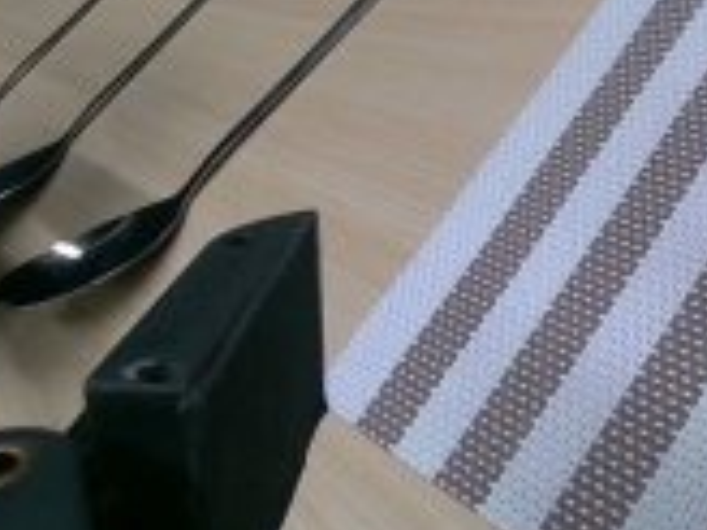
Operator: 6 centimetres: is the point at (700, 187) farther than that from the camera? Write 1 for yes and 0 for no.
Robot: 1
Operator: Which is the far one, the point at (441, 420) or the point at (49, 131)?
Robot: the point at (49, 131)
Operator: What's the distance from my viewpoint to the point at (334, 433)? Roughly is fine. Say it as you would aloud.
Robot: seventeen centimetres
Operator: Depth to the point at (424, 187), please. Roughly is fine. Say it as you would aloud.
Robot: twenty centimetres
